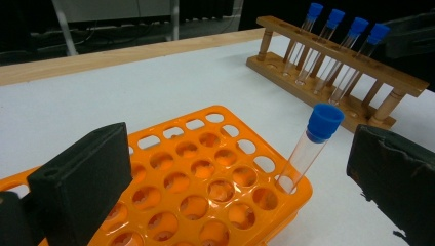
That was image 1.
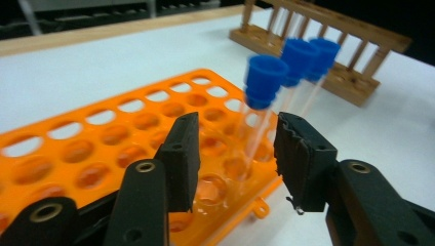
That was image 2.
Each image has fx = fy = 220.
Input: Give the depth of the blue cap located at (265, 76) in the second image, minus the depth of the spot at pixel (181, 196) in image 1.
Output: -6.4 centimeters
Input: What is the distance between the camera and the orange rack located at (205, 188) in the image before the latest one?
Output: approx. 15.6 centimeters
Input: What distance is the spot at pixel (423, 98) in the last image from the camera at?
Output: approx. 32.8 centimeters
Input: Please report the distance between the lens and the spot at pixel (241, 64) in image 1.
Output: approx. 41.5 centimeters
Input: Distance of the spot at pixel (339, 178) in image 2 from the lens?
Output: approx. 6.7 centimeters
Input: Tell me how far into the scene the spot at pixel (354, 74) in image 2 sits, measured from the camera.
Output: approx. 32.5 centimeters
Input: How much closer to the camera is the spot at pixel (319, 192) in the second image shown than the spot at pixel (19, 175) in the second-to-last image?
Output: 7.1 centimeters
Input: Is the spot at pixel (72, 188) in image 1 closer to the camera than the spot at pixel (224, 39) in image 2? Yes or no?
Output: yes
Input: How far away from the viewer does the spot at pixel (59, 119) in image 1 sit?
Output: approx. 25.3 centimeters
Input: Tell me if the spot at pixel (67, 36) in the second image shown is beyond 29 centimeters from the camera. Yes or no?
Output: yes
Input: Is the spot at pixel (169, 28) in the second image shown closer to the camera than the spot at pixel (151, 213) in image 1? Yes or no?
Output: no
